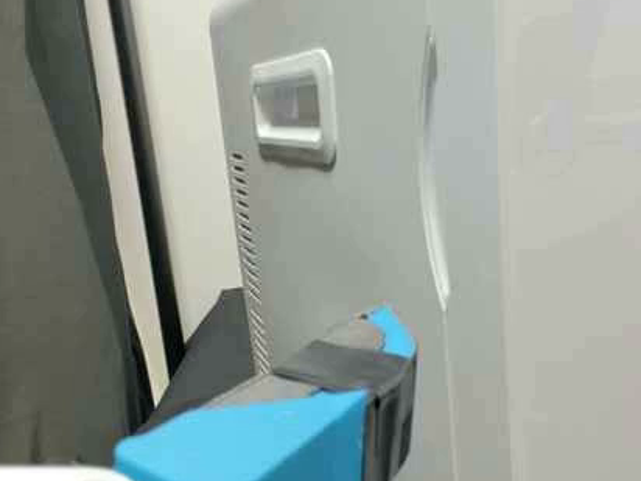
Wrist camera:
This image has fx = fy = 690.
What's the distance between the white box located at (548, 187) and the point at (203, 95)?
Roughly 44.3in.
What's the distance between the point at (162, 344) and the point at (470, 248)?
Roughly 47.9in.
What's the distance between the point at (341, 128) and the point at (400, 80)?
Roughly 2.5in.
What's the distance between the point at (137, 386) and the point at (447, 344)?
Roughly 46.6in.
please estimate depth for the white box located at (548, 187)
Looks like 8.4in.
depth check: the point at (400, 80) beyond the point at (341, 128)? True or false?
False.
Which of the point at (137, 386) and the point at (470, 248) is at the front, depth-wise?
That's the point at (470, 248).
How far from the camera would you say the point at (162, 344) is?
54.1in.
